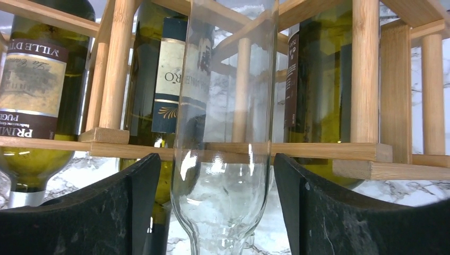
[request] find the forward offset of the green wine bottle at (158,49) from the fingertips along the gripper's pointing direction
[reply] around 9.6 centimetres
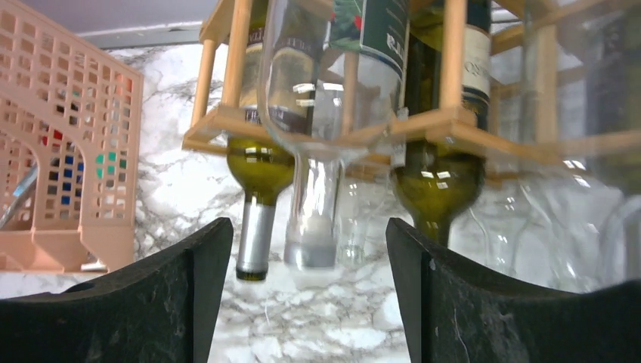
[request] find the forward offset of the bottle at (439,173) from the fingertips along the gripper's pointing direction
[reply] around 8.1 centimetres
